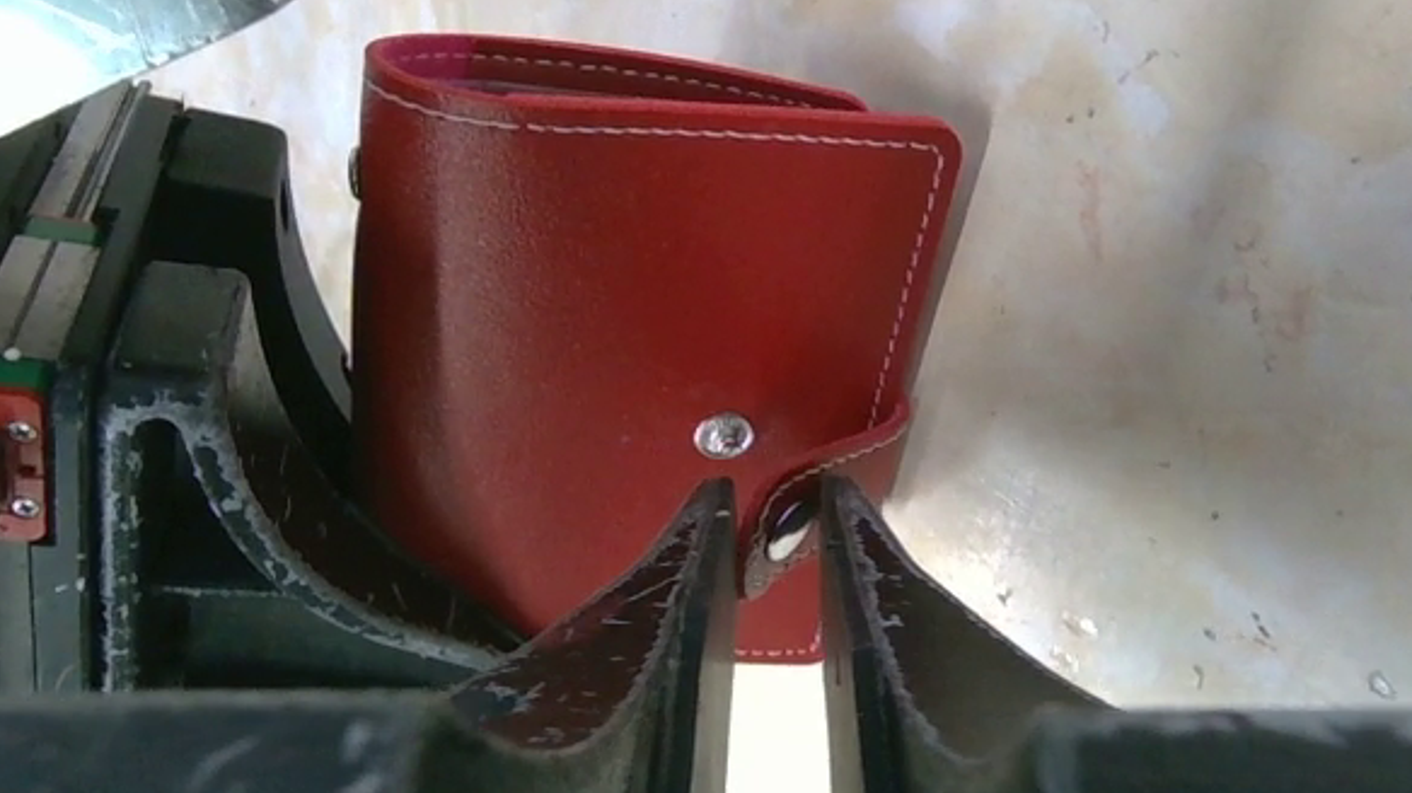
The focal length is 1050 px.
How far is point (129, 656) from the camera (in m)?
0.119
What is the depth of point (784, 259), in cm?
13.7
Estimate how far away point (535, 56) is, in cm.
14.4
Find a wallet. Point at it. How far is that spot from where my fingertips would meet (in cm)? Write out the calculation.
Where the fingertips would meet: pixel (780, 495), depth ≈ 14.9 cm
Wallet: pixel (646, 264), depth ≈ 13.3 cm
Ahead = object depth − fingertip depth = 13.3 − 14.9 = -1.6 cm
Right of the fingertips ≈ -1.6 cm
Down from the fingertips ≈ -3.1 cm
Distance = √(ahead² + right² + down²) = √((-1.6)² + (-1.6)² + (-3.1)²) = 3.8 cm
